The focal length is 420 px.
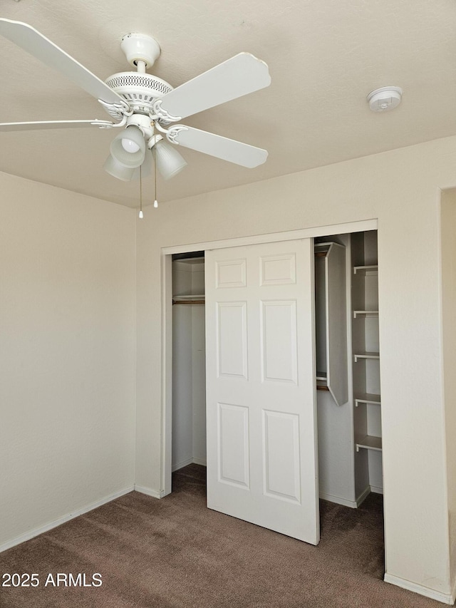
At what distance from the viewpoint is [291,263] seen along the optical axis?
2.99 m

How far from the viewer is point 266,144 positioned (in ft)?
7.95

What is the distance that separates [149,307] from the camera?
3.73m

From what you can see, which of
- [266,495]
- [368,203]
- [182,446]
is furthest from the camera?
[182,446]

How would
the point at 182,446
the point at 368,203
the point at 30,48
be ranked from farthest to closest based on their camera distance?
the point at 182,446, the point at 368,203, the point at 30,48

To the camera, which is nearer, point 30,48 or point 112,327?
point 30,48

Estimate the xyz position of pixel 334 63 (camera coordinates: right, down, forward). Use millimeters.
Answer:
(419, -947, 1660)

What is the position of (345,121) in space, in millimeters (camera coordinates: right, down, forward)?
(603, -933, 2158)

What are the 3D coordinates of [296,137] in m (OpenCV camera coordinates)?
(0.38, -0.92, 2.34)

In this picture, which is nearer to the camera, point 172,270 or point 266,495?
point 266,495

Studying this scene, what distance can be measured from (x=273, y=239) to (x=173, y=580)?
226cm

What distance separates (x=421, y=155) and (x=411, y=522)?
2.11 m

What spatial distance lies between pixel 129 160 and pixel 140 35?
42 centimetres

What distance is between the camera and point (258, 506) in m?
3.13

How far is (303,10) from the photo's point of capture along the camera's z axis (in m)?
1.37

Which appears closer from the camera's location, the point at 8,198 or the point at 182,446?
the point at 8,198

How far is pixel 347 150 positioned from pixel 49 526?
10.8 feet

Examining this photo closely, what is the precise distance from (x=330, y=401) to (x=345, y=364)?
358 millimetres

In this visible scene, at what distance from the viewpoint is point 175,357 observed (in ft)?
14.1

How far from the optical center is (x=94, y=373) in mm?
3469

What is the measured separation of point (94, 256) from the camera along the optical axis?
3.49 meters

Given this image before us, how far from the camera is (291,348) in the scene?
3000 millimetres

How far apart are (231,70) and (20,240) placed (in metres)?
2.36
